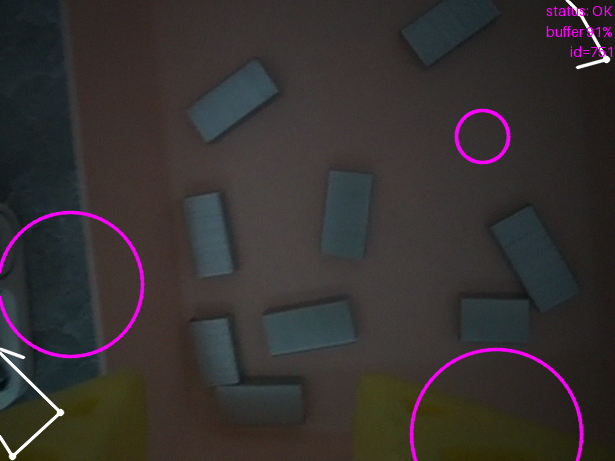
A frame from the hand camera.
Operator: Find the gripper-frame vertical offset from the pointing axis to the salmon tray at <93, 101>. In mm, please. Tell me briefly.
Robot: Just 16 millimeters up.
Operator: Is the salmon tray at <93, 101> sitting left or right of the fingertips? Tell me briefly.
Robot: I'd say left.
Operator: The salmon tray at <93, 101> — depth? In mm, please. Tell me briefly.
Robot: It's 158 millimeters away.
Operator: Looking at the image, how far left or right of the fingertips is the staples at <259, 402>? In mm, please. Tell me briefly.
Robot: 3 millimeters to the right.
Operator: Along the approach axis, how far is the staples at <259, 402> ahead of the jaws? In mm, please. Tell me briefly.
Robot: It's 69 millimeters.
